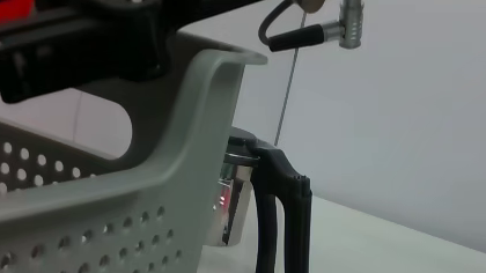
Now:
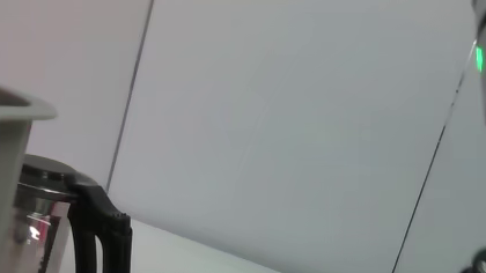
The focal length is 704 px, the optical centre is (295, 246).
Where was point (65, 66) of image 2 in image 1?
[231, 42]
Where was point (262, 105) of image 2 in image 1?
[425, 68]
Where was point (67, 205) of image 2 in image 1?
[250, 169]
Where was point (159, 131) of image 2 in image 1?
[320, 101]
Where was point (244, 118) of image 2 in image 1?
[407, 83]
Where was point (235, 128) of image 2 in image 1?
[397, 94]
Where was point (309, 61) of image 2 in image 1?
[476, 18]
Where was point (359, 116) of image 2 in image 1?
out of view
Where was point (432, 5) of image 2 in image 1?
out of view
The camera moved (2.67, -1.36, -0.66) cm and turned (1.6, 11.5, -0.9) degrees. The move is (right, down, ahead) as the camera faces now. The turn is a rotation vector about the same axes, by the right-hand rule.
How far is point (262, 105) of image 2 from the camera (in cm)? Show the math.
In image 1: (425, 68)
Lens distortion: small
Corrected for the turn = (425, 68) rotated by (-1.6, -11.5, 0.9) degrees = (284, 93)
Shift in x = 284 - 262 = 22 px
Pixels from centre = 284 - 295 = -11 px
Depth = (focal length * move right - pixels from centre * move ahead) / shift = (704 * 2.67 - (-11) * (-0.66)) / 22 = (1879.68 - 7.26) / 22 = 1872.42 / 22 = 85.1 cm
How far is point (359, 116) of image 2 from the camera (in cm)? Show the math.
In image 1: out of view, so can't triangulate
Depth ≈ 84.9 cm
